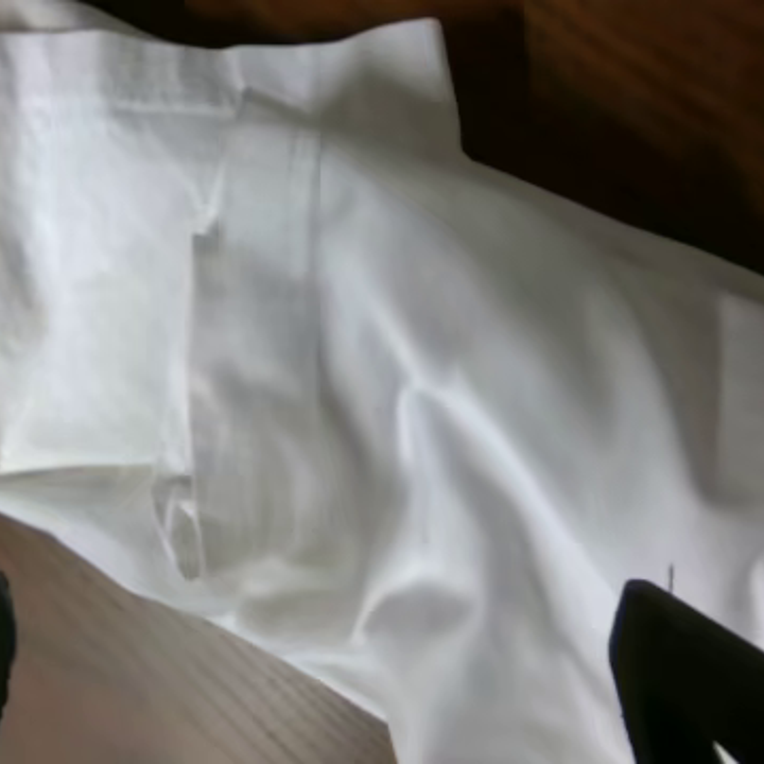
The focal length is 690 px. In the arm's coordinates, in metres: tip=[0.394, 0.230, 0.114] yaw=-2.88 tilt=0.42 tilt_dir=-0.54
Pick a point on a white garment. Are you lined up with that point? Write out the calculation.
White garment: at (378, 402)
Spot straight below the gripper: (415, 476)
Gap right in the picture ≈ -0.009 m
Gap up in the picture ≈ 0.019 m
Picture right, in the arm's axes = (cos(yaw), sin(yaw)) = (cos(-2.88), sin(-2.88)) = (-0.966, -0.259)
Picture up, in the arm's axes = (-sin(yaw), cos(yaw)) = (0.259, -0.966)
Move = gap right × picture right + gap up × picture up = -0.009 × (-0.966, -0.259) + 0.019 × (0.259, -0.966) = (0.014, -0.016) m
New position = tip + move = (0.394, 0.230) + (0.014, -0.016) = (0.408, 0.214) m
Length of the move = √(0.014² + (-0.016)²) = 0.021 m
Lined up (within 0.02 m)? 0.021 ≥ 0.02, so no
